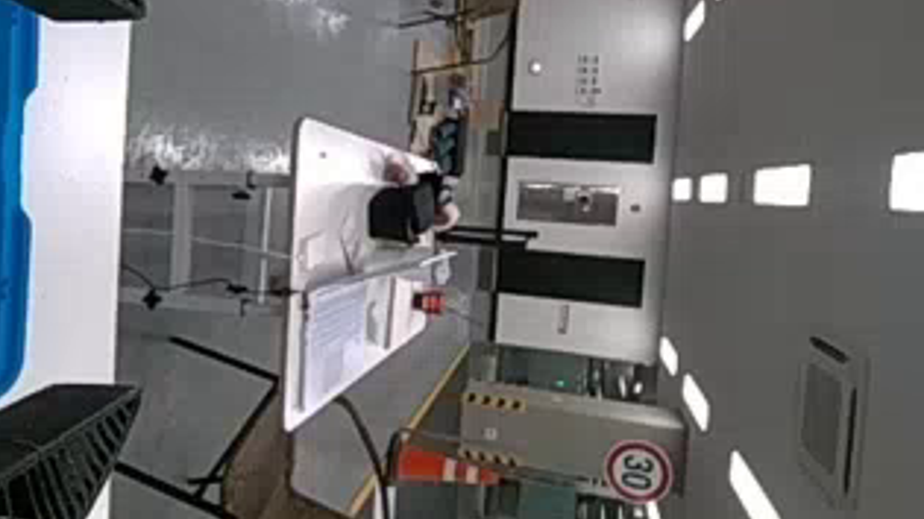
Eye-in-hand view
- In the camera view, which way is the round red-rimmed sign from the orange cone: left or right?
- Right.
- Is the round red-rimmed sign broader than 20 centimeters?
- Yes.
